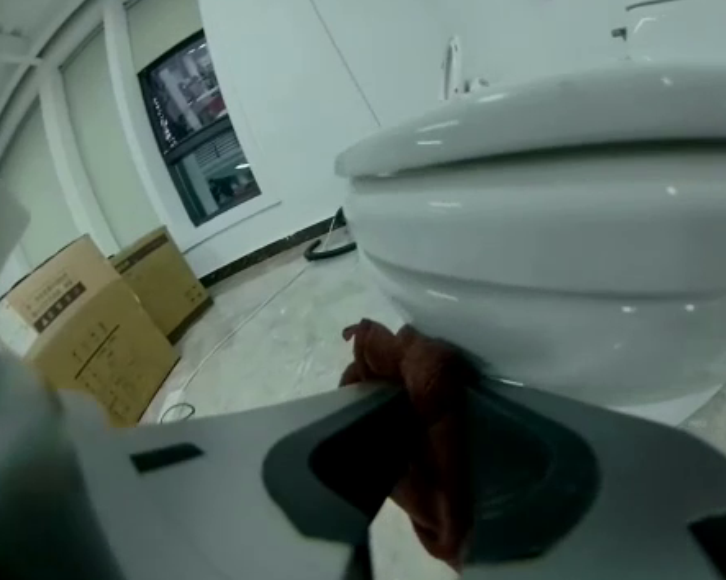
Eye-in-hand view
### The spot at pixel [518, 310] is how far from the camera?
approx. 7.7 centimeters

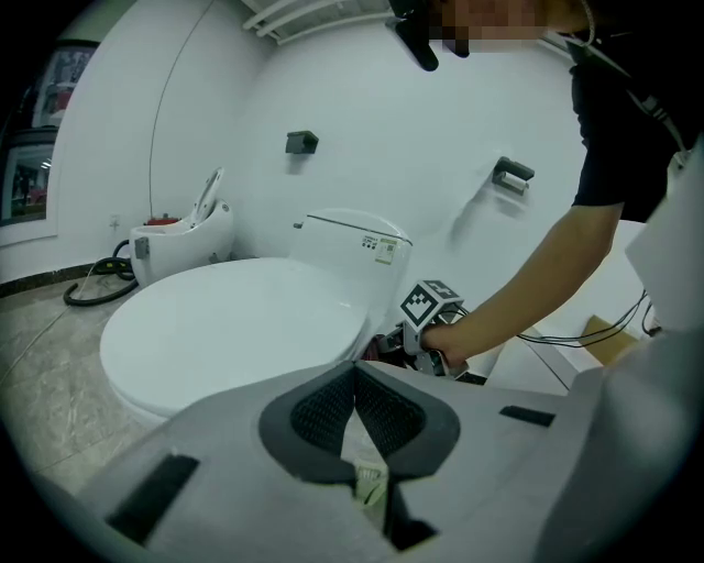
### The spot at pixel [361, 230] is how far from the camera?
approx. 49.9 centimeters

